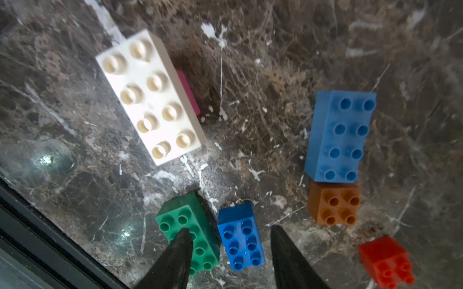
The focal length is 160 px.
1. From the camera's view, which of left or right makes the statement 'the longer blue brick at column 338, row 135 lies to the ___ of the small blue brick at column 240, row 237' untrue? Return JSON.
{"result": "left"}
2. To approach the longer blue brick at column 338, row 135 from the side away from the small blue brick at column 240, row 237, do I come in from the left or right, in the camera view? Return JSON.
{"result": "right"}
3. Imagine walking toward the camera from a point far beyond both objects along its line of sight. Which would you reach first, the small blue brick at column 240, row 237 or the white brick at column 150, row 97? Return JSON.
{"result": "the small blue brick"}
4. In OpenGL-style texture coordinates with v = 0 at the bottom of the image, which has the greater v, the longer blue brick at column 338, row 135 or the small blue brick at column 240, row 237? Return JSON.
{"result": "the longer blue brick"}
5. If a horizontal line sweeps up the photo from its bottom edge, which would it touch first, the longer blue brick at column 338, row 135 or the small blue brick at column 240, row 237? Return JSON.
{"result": "the small blue brick"}
